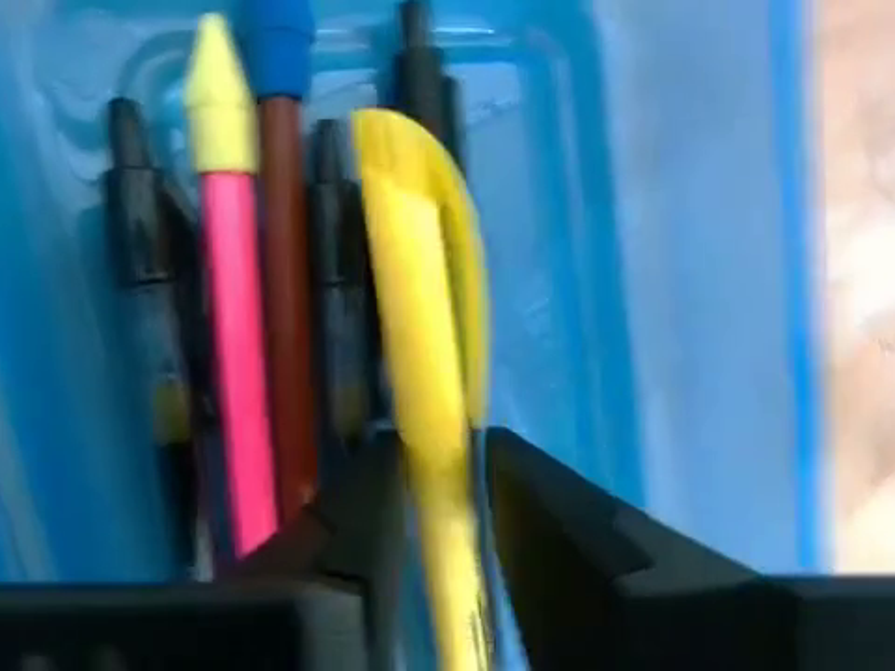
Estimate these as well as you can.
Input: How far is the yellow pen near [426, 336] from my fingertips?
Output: 0.026 m
